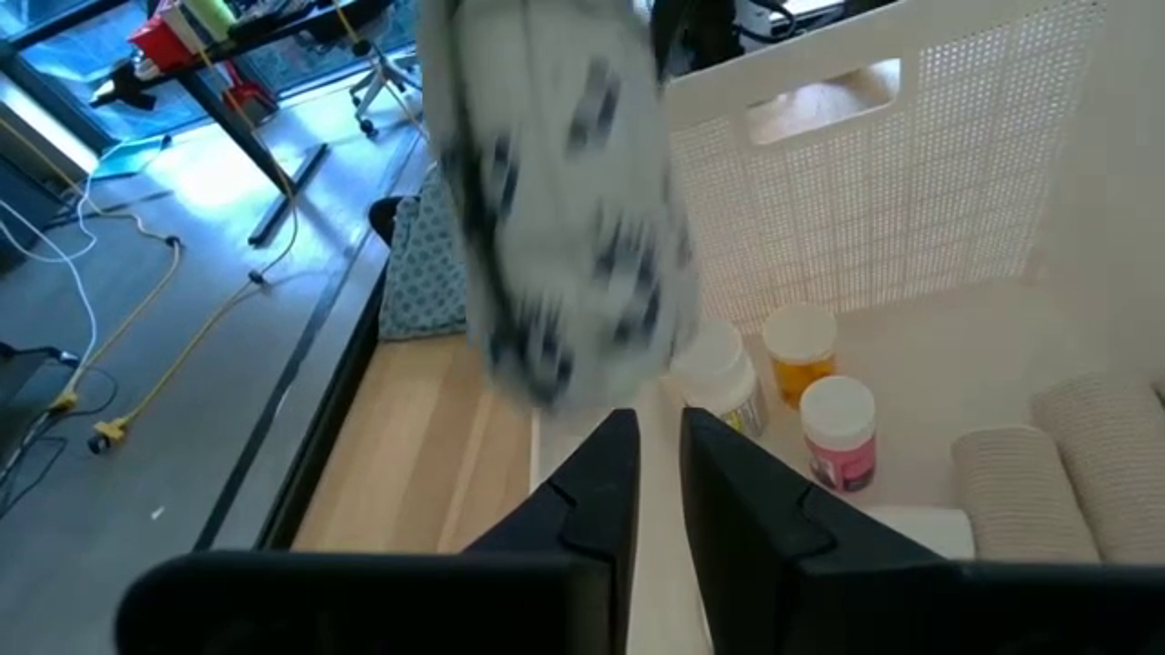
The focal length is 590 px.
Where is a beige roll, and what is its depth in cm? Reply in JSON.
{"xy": [1016, 497], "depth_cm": 28.9}
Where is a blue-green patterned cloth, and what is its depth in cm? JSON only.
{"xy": [423, 308], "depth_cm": 59.0}
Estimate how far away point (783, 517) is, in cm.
6.5
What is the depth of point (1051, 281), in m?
0.35
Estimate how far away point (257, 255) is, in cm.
273.4
